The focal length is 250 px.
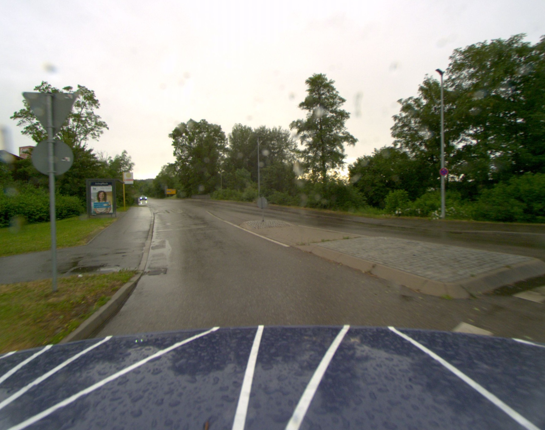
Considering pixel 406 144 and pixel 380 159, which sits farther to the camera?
pixel 380 159

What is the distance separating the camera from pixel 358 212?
18285mm

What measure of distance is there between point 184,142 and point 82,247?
179 ft

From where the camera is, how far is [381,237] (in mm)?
9525

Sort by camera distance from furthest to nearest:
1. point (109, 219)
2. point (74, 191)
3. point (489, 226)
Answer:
point (74, 191) > point (109, 219) > point (489, 226)

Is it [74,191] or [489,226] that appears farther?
[74,191]

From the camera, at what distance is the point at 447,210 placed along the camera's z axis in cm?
1477

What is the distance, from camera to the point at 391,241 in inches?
311

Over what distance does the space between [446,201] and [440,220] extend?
1.91 meters

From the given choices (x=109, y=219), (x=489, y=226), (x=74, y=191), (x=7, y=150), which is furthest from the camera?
(x=7, y=150)

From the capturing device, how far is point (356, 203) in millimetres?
19386

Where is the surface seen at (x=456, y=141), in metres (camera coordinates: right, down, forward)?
(13.98, -5.67, 19.71)

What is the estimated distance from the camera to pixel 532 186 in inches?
470

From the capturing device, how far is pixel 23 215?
15.1 meters

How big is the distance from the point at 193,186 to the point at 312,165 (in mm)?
44331

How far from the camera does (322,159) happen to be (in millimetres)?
21482

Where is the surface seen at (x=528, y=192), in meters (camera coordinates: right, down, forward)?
(11.36, -1.03, 11.78)

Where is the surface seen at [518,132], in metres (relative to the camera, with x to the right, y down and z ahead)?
(16.45, -5.58, 17.50)

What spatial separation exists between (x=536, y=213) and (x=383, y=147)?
12877 millimetres

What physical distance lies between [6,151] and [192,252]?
37.3 m

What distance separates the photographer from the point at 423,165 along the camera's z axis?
64.5ft

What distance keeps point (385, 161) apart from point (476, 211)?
1027 cm

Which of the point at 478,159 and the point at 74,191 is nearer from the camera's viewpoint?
the point at 478,159
